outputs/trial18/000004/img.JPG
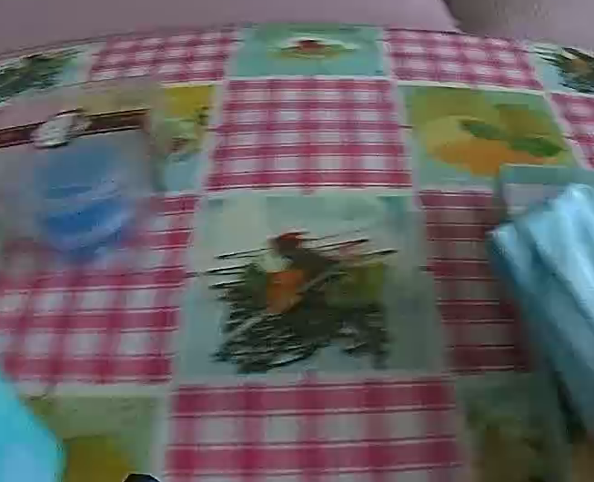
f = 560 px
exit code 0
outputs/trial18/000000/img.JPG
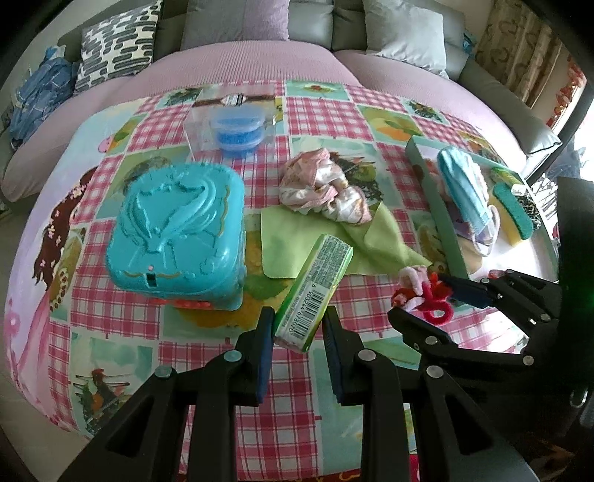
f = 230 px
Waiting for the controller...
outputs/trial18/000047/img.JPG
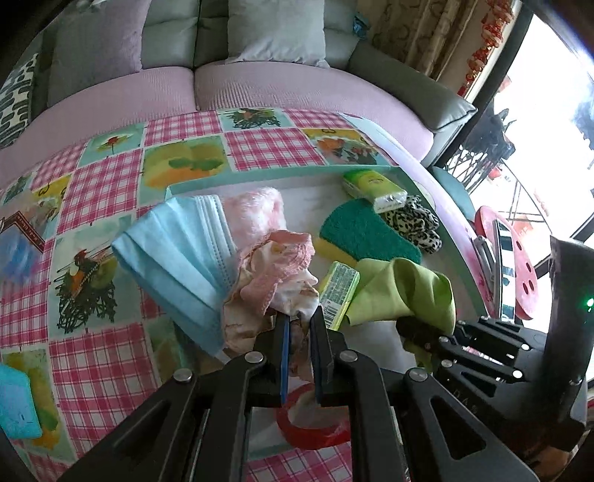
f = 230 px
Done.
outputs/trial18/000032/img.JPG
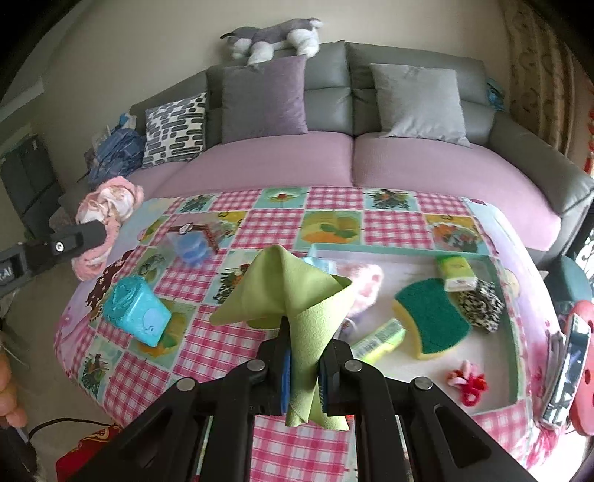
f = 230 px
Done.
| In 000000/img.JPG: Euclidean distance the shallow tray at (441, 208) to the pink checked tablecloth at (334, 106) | 24.6 cm |
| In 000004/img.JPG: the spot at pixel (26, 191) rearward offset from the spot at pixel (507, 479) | 5.7 cm |
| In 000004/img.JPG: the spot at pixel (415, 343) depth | 24.7 cm |
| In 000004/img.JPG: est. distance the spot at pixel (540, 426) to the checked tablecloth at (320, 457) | 9.6 cm |
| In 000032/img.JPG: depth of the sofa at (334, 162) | 65.2 cm |
